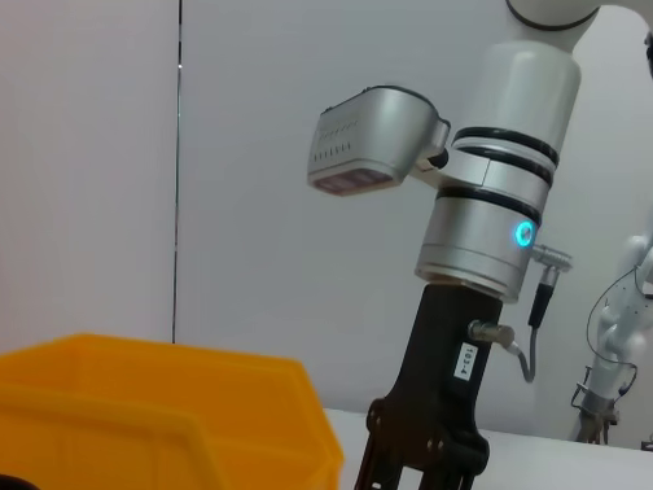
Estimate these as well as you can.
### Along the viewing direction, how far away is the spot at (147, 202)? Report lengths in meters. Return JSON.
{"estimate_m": 0.834}

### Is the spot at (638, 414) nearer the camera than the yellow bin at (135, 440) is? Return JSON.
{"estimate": false}

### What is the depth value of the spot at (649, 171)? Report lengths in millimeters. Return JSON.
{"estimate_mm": 2198}

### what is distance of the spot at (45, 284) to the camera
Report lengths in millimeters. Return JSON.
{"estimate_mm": 666}

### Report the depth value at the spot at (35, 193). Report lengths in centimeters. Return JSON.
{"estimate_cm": 64.5}

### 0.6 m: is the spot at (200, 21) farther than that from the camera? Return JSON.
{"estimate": true}

